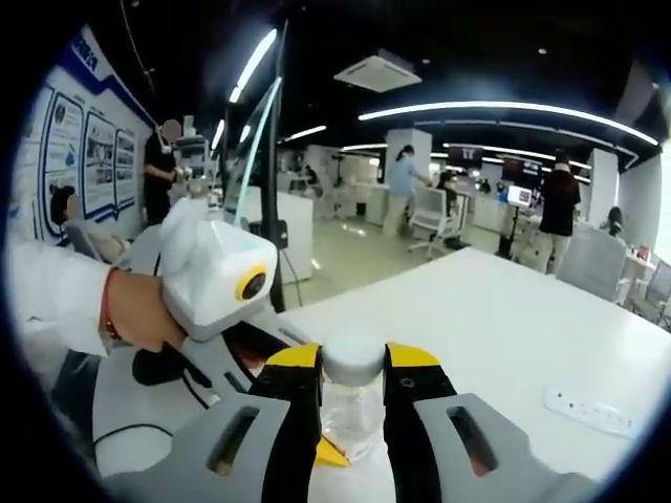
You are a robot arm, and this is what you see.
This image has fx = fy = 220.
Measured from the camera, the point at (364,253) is 2.85 m away.
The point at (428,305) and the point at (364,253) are 2.41 m apart.
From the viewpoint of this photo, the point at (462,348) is 0.31 m away.
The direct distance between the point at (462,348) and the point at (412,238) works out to 3.33 m.
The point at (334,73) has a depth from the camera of 2.69 m.
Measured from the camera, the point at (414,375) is 0.07 m away.
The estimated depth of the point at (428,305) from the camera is 0.44 m.
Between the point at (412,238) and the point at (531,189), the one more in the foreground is the point at (531,189).
